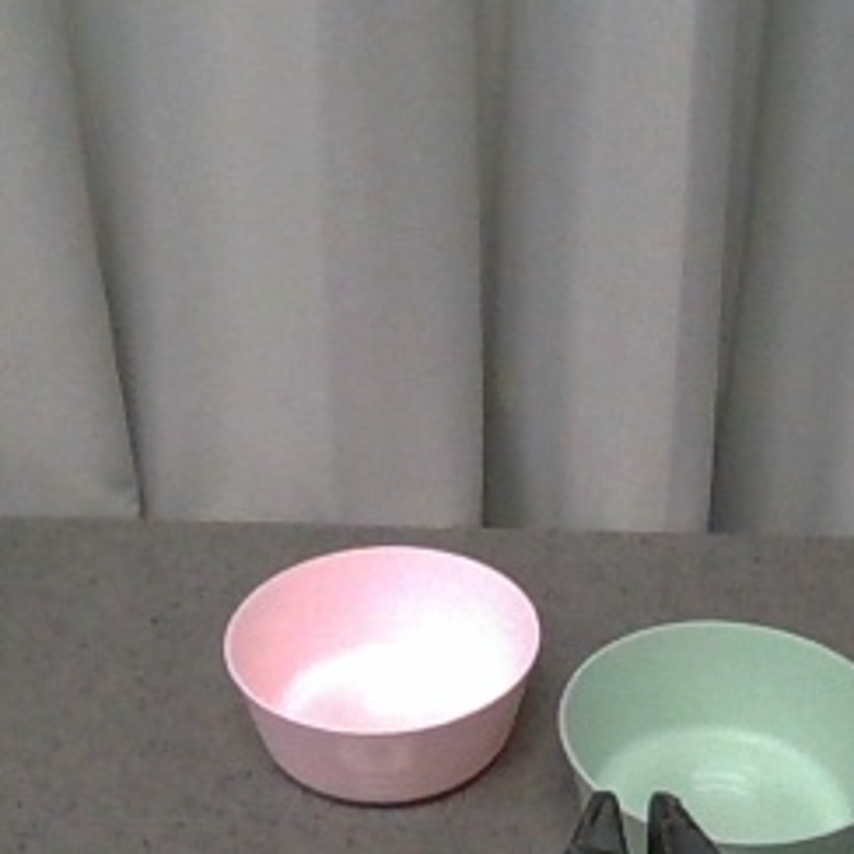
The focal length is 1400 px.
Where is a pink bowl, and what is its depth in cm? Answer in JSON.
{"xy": [383, 659], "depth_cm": 58.4}
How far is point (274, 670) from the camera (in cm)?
55.5
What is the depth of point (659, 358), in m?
0.643
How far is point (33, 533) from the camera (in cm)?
69.2
